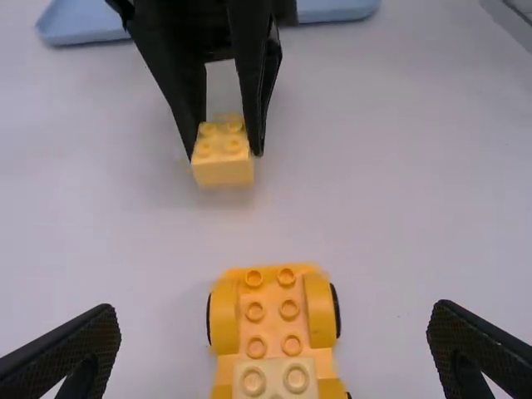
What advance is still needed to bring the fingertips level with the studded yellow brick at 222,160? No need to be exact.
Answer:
0.10 metres.
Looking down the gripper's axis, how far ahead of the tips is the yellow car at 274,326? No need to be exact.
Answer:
0.04 metres.
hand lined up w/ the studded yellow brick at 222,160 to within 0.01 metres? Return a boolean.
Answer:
False
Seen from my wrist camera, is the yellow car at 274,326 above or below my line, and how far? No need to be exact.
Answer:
0.04 metres down.
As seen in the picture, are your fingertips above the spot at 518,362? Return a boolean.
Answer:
True.
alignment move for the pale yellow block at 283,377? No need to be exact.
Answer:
0.00 metres to the right, 0.04 metres down.
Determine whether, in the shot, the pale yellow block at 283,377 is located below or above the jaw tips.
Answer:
Below.
